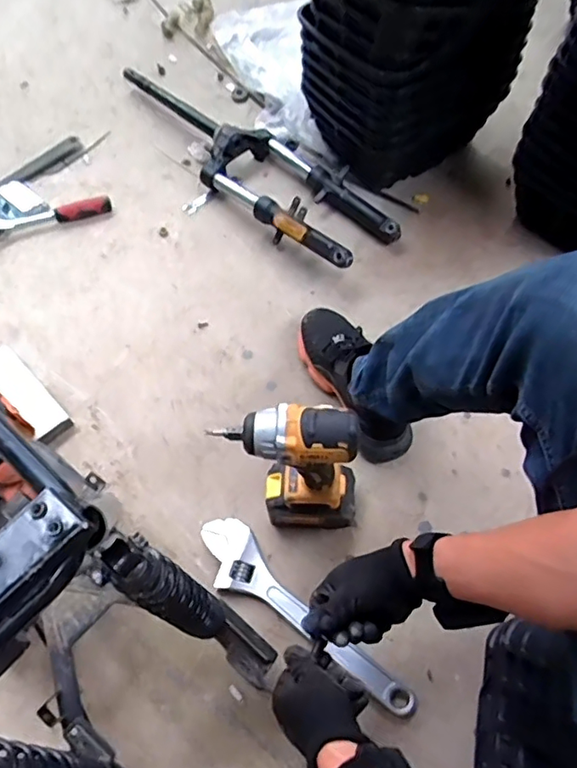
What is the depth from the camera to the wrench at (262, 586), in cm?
74.8
